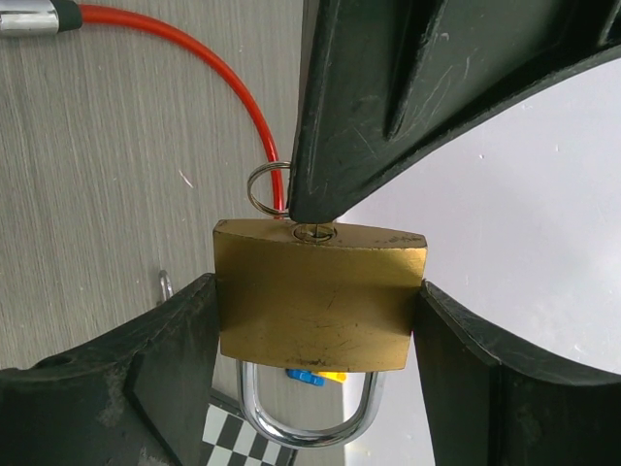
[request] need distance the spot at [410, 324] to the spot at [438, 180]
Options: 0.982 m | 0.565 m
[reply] 0.565 m
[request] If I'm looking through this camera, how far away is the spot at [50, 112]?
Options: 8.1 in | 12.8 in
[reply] 12.8 in
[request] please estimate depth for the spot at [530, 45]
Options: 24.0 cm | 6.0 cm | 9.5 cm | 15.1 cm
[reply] 9.5 cm
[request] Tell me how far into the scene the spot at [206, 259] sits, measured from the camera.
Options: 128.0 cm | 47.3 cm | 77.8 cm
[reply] 47.3 cm
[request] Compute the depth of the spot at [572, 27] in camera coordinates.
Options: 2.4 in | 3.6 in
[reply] 3.6 in
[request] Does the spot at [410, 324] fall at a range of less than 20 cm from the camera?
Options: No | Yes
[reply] Yes
